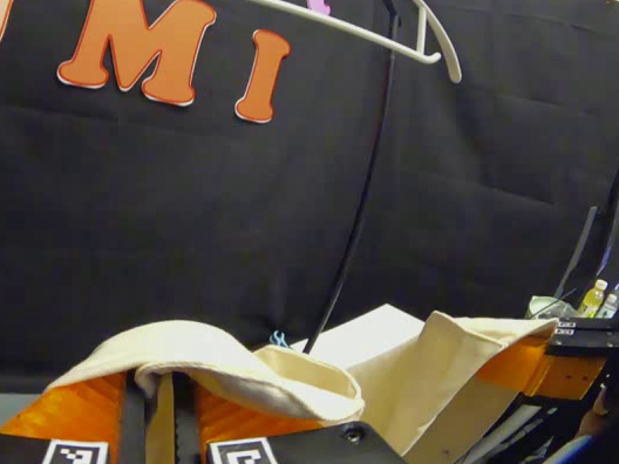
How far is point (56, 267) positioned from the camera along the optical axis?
2.376ft

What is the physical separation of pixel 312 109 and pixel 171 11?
0.52 meters

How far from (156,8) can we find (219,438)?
894 millimetres

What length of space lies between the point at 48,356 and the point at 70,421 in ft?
3.39

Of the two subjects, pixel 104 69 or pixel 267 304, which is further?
pixel 267 304

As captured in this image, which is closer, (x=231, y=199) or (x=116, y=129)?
(x=116, y=129)

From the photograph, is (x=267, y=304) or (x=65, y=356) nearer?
(x=65, y=356)

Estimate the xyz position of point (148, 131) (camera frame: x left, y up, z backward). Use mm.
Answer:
(354, 255, -752)

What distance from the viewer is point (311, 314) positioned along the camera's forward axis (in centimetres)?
152.3

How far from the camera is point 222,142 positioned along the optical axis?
903mm

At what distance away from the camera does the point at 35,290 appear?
0.71 meters

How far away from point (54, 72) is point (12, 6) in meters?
0.19

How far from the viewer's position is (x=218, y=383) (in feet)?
0.34

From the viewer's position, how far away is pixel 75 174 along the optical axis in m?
0.67

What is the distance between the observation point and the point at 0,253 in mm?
611

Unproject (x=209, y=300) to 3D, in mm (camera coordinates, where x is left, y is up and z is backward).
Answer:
(292, -243, -1111)

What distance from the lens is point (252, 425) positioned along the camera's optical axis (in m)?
0.09

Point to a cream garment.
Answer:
(274, 381)
